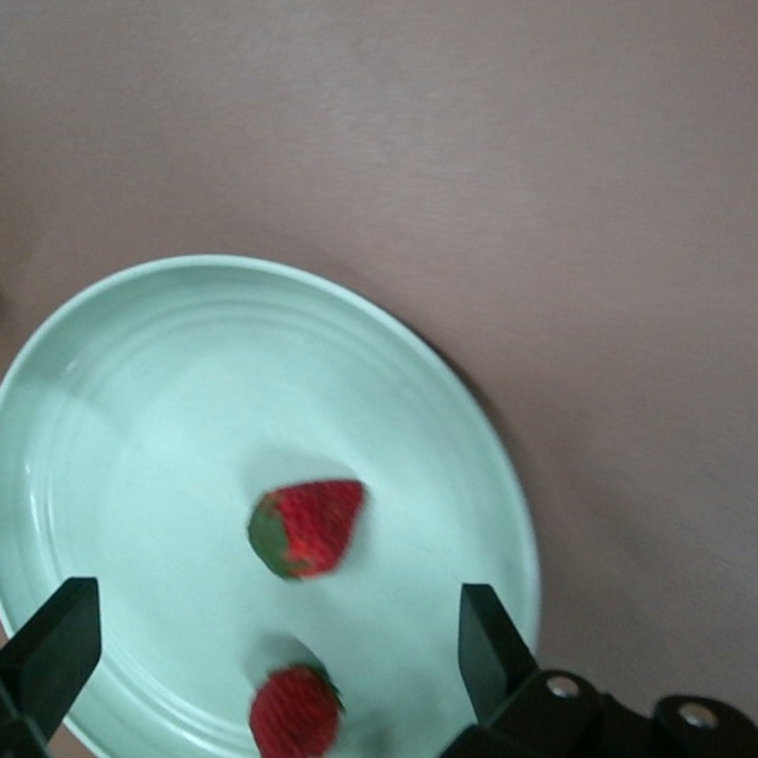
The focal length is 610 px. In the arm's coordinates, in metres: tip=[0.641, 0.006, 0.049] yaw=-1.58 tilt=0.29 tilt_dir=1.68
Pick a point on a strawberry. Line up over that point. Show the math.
Strawberry: at (302, 525)
Where the gripper would land: (306, 582)
Error right in the image ≈ -0.001 m
Error up in the image ≈ 0.018 m
Image right, in the arm's axes = (cos(yaw), sin(yaw)) = (cos(-1.58), sin(-1.58)) = (-0.009, -1.000)
Image up, in the arm's axes = (-sin(yaw), cos(yaw)) = (1.000, -0.009)
Move = error right × image right + error up × image up = -0.001 × (-0.009, -1.000) + 0.018 × (1.000, -0.009) = (0.018, 0.001) m
Target = tip + move = (0.641, 0.006) + (0.018, 0.001) = (0.659, 0.007) m
Distance to move = √(0.018² + 0.001²) = 0.018 m
Lined up before the move (within 0.02 m)? 0.018 < 0.02, so yes
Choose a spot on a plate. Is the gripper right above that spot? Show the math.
Plate: at (199, 382)
Where the gripper would land: (306, 582)
Error right in the image ≈ -0.046 m
Error up in the image ≈ 0.057 m
Image right, in the arm's axes = (cos(yaw), sin(yaw)) = (cos(-1.58), sin(-1.58)) = (-0.009, -1.000)
Image up, in the arm's axes = (-sin(yaw), cos(yaw)) = (1.000, -0.009)
Move = error right × image right + error up × image up = -0.046 × (-0.009, -1.000) + 0.057 × (1.000, -0.009) = (0.057, 0.045) m
Target = tip + move = (0.641, 0.006) + (0.057, 0.045) = (0.698, 0.051) m
Distance to move = √(0.057² + 0.045²) = 0.073 m
Lined up (within 0.02 m)? 0.073 ≥ 0.02, so no
